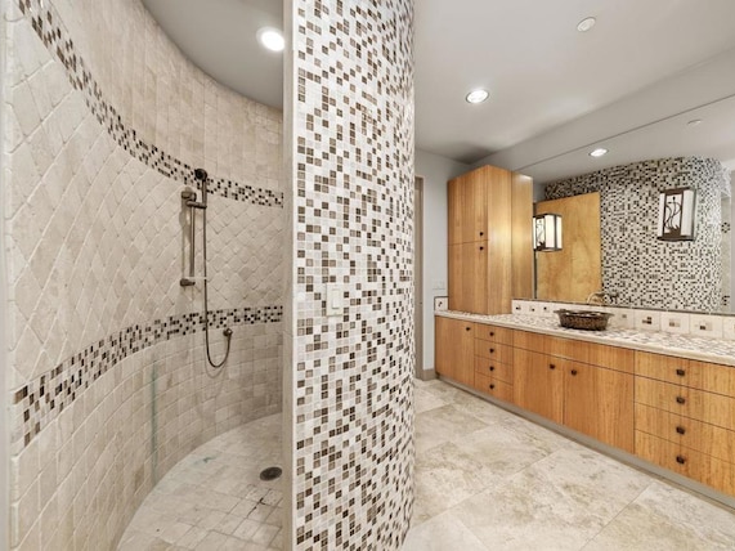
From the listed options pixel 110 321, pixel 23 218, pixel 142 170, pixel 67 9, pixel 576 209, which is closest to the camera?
pixel 23 218

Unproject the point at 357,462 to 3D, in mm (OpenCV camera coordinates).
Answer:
(-38, 709, 1073)

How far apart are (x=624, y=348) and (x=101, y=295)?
289cm

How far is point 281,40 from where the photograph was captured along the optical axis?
5.71 ft

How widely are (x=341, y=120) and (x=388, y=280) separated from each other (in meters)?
0.64

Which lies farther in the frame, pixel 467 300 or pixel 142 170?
pixel 467 300

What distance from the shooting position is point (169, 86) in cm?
175

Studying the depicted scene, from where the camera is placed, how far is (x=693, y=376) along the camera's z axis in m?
1.58

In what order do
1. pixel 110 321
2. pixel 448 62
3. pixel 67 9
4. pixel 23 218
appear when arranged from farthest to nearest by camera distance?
pixel 448 62
pixel 110 321
pixel 67 9
pixel 23 218

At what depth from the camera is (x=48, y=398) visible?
798 mm

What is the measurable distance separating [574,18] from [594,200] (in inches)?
59.8

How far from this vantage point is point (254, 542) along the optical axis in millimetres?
1298

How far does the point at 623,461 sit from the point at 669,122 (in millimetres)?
2443

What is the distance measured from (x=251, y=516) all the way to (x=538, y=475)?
1675mm

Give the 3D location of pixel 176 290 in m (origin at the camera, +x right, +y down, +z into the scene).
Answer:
(-1.23, 0.10, 1.85)

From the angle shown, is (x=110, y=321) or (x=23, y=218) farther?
(x=110, y=321)

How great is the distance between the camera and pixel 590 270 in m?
2.57

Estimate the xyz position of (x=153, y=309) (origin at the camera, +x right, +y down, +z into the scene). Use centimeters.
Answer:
(-122, 20, 164)

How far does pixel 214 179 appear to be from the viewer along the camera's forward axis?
6.90 ft

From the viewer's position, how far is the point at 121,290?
1.32 m

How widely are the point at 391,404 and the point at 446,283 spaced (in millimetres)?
2524

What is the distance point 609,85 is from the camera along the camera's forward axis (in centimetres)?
215

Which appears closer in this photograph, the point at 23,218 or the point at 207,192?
the point at 23,218
